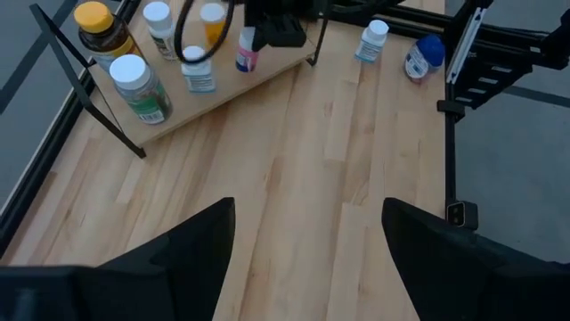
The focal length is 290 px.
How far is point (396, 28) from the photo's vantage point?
683mm

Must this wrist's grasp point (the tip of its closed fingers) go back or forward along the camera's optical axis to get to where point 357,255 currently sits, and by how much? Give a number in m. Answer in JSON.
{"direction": "forward", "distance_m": 0.392}

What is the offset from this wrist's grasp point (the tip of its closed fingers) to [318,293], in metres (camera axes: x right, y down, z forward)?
(0.042, 0.196, 0.365)

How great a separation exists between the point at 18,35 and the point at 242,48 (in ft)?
6.268

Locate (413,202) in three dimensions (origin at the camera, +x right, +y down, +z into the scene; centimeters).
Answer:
(24.0, 7.4, 54.4)

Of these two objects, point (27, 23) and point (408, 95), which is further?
point (27, 23)

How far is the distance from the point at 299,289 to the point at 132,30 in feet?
2.092

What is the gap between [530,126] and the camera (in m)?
1.673

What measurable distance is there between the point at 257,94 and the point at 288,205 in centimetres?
23.9

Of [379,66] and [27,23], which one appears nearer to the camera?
[379,66]

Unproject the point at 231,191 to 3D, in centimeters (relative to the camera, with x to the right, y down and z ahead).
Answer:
(-10.1, 5.0, 52.3)

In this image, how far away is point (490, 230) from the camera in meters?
1.421

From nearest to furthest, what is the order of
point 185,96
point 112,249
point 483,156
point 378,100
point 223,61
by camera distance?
point 112,249
point 185,96
point 223,61
point 378,100
point 483,156

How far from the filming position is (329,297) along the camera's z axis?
47.4 centimetres

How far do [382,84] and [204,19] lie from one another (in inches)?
15.30

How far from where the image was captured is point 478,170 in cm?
153.6

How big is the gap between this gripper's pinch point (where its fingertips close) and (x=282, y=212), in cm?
41.3

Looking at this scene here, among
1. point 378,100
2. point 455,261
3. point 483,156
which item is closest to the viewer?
point 455,261

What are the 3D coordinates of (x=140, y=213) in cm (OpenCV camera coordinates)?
(-25.3, 8.6, 49.5)

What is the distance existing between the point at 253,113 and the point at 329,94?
16.7 cm

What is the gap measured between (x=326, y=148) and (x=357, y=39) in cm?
29.6

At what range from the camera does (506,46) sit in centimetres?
68.9

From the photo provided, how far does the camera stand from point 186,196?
51.2 cm

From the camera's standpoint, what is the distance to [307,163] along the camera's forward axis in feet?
1.817

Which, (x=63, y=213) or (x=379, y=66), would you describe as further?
(x=379, y=66)

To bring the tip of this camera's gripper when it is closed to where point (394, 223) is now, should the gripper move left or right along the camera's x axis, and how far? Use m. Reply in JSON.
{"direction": "right", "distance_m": 0.026}

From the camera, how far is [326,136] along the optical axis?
1.895ft
